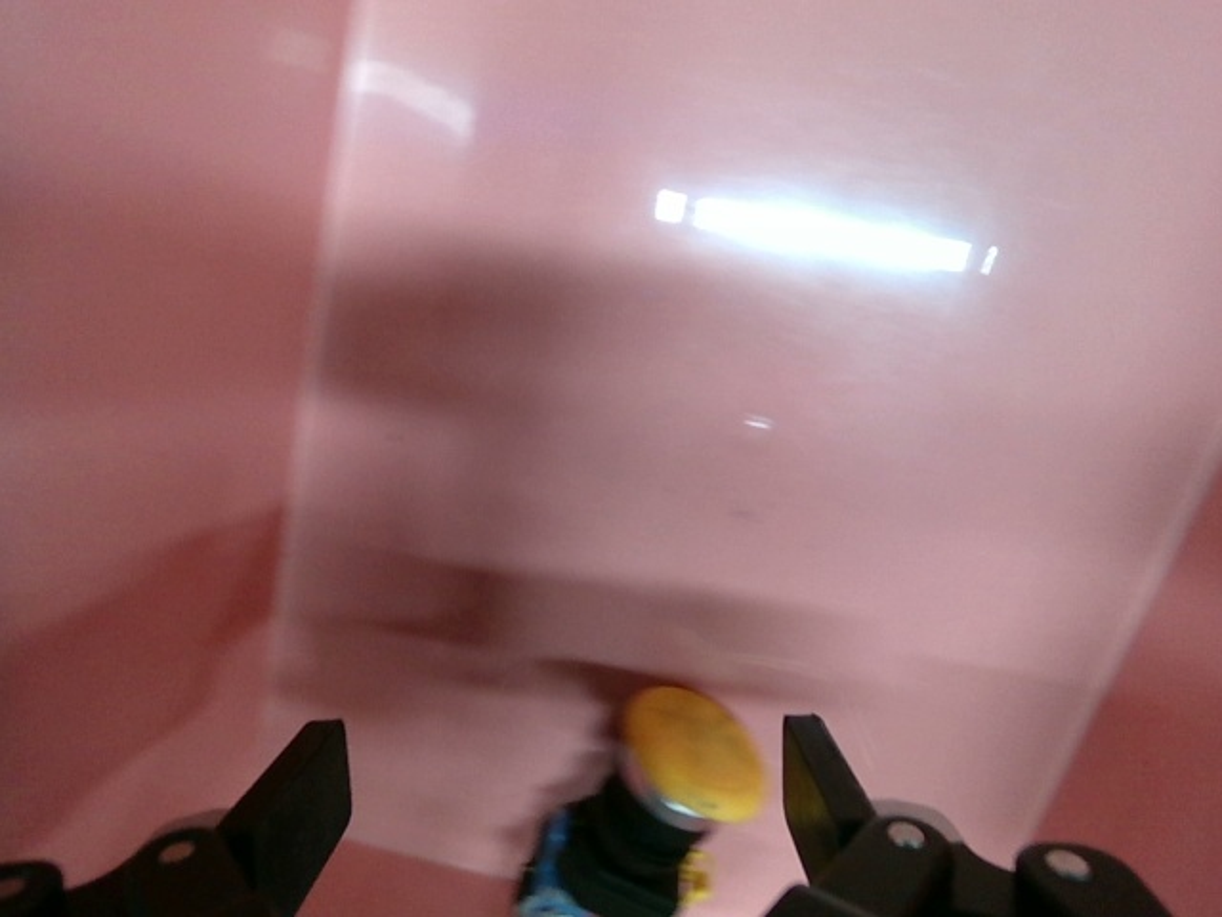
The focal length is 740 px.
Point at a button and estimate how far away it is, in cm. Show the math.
Location: (692, 755)
Edge pixels: (621, 723), (767, 784)
Span in pixels = √((767 − 621)² + (784 − 723)²) = 158 px
Physical span ≈ 3.9 cm
Distance from the camera = focal length × physical span / span in pixels = 740 × 3.9 / 158 = 18.3 cm
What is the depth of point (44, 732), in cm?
14.2
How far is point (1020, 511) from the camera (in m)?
0.175
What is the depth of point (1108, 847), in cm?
17.1
